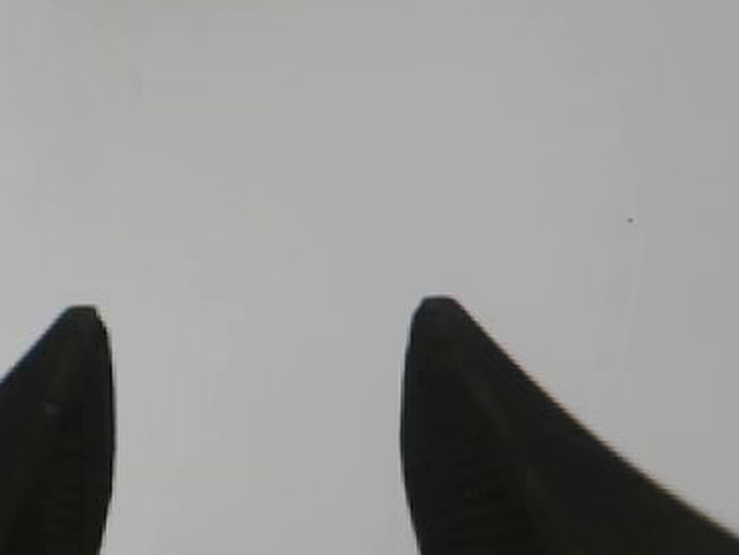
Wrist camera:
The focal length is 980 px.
- How far does the camera sit from the desk near (431, 91)? In millimetres, please. Number only.
= 443
- Does the camera see point (653, 251) at a greater distance than point (331, 443)? Write 1 for yes and 0 for no.
= 1
- How far from the camera would you say point (665, 425) is? In millimetres, please. Number only.
= 367
- Is it more than 700 mm from the camera to point (563, 185)? Write 1 for yes and 0 for no.
= 0
